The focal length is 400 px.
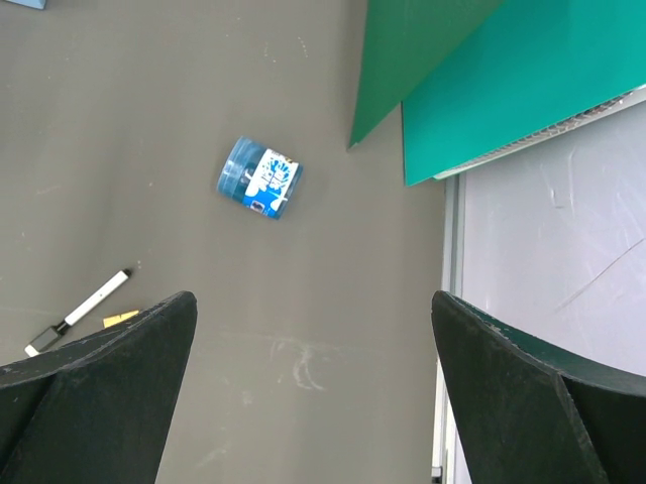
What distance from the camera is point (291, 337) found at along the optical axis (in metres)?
0.430

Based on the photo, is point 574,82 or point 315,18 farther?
point 315,18

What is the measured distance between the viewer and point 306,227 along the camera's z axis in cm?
45.5

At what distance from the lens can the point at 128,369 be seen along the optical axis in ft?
0.317

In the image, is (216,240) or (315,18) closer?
(216,240)

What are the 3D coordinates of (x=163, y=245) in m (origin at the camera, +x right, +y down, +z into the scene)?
(-0.167, 0.000, 0.411)

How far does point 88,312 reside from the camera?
380 millimetres

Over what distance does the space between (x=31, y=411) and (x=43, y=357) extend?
2.5 cm

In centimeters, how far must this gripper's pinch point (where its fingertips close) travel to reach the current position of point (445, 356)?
5.1

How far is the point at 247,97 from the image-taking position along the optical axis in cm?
46.5

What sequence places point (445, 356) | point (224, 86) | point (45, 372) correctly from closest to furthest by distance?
point (45, 372), point (445, 356), point (224, 86)

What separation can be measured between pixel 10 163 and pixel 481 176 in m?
0.541

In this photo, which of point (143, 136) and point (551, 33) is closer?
point (551, 33)

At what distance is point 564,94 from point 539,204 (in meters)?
0.141

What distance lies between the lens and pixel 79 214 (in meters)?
0.396

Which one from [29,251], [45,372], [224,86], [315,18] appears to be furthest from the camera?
[315,18]

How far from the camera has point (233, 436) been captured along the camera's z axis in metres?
0.398

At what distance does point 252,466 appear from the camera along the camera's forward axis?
0.398 metres

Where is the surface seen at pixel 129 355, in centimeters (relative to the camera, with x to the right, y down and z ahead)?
(-4.8, 2.7, 9.7)

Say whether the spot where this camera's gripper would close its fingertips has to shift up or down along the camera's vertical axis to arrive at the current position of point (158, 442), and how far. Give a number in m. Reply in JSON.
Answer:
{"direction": "down", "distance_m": 0.038}

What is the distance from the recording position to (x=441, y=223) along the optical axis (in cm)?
50.4

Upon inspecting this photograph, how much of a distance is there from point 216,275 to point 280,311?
7.8 cm

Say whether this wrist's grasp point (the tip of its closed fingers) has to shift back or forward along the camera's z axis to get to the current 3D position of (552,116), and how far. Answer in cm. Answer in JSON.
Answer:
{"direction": "forward", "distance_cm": 17.2}

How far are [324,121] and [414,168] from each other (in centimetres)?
12.4

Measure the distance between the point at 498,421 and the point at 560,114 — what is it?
0.305 metres

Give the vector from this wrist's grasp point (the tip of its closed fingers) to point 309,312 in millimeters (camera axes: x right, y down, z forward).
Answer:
(-11, 54, 291)

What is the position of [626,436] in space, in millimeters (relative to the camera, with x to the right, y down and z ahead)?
(43, 27, 56)
